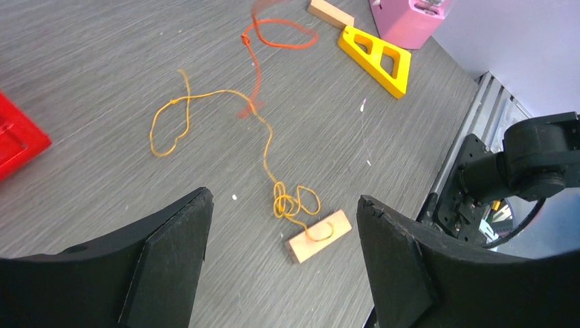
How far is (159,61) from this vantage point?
1.046 ft

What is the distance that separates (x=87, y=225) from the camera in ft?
0.786

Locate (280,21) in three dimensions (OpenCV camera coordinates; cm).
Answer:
(-1.4, -20.3, 41.6)

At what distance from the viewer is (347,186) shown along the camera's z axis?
36.1 centimetres

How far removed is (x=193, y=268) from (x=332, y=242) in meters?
0.226

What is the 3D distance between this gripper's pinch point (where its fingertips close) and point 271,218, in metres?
0.162

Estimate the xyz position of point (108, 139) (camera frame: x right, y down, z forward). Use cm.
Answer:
(-16.7, -2.4, 27.0)

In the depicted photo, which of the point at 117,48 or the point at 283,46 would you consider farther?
the point at 283,46

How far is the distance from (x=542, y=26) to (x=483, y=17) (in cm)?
9.5

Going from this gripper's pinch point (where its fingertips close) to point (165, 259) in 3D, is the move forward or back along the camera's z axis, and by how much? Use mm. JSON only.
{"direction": "back", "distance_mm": 57}

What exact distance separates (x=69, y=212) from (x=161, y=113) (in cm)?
12.0

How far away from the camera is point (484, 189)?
406 millimetres

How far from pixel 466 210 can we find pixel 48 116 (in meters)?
0.499

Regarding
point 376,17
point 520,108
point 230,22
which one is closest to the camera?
point 230,22

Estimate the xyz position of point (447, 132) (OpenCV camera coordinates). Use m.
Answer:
(0.260, -0.053, 0.484)

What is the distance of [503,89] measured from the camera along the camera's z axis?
2.025 feet

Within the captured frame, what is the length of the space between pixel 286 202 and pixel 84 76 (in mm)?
233

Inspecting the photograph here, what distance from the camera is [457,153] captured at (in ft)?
1.542

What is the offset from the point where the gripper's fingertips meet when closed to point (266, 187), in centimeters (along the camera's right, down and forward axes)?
(-2.2, 0.6, 16.8)

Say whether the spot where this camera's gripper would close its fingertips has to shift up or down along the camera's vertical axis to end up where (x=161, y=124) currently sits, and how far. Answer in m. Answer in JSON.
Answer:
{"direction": "up", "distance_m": 0.059}

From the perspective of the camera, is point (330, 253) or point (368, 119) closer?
point (330, 253)

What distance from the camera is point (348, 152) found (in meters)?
0.382

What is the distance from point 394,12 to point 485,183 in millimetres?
300

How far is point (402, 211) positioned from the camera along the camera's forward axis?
1.256 feet

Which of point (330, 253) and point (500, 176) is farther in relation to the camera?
point (500, 176)

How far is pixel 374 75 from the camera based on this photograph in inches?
17.79

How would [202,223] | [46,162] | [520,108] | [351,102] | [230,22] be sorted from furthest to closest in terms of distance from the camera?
[520,108] → [351,102] → [230,22] → [46,162] → [202,223]
